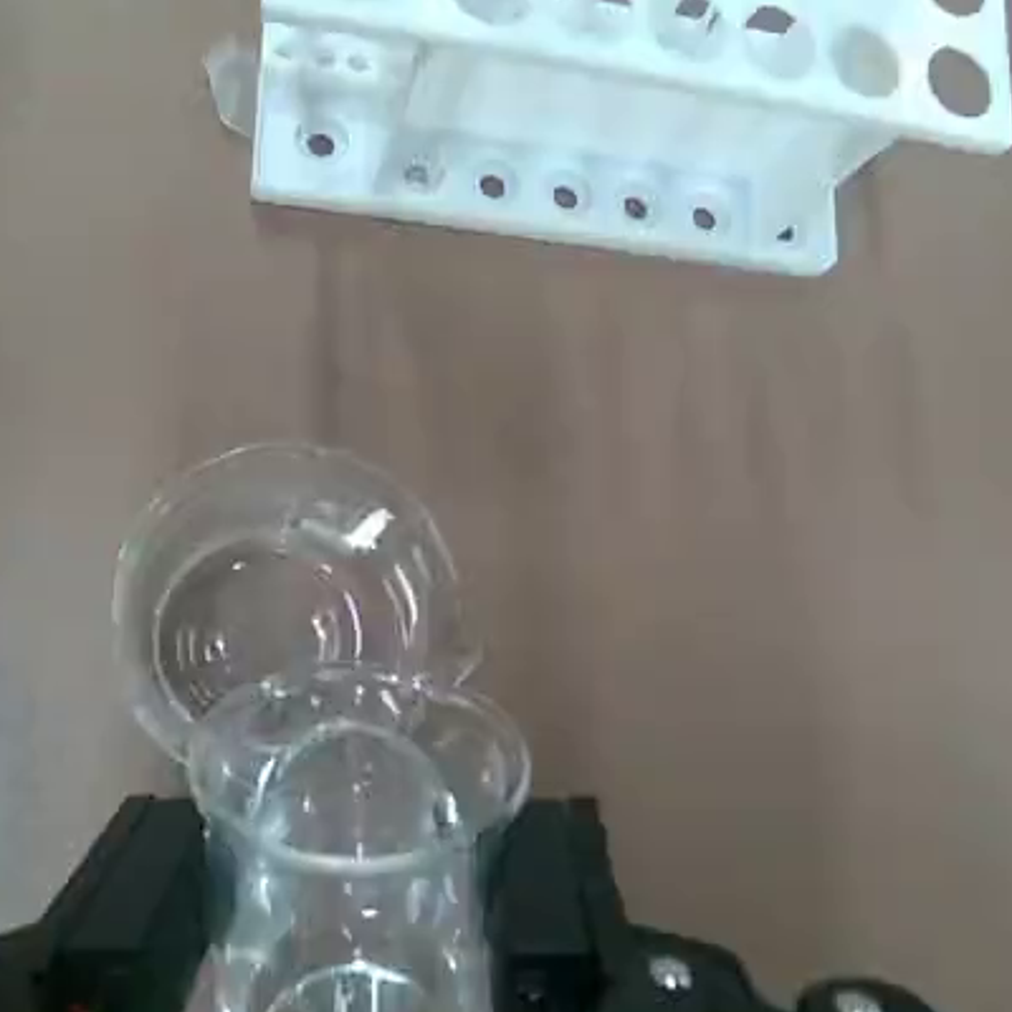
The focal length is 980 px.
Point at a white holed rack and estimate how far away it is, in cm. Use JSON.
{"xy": [578, 140], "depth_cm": 35.1}
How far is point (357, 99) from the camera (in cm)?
34.1
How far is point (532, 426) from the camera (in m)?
0.343
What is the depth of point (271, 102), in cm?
33.6
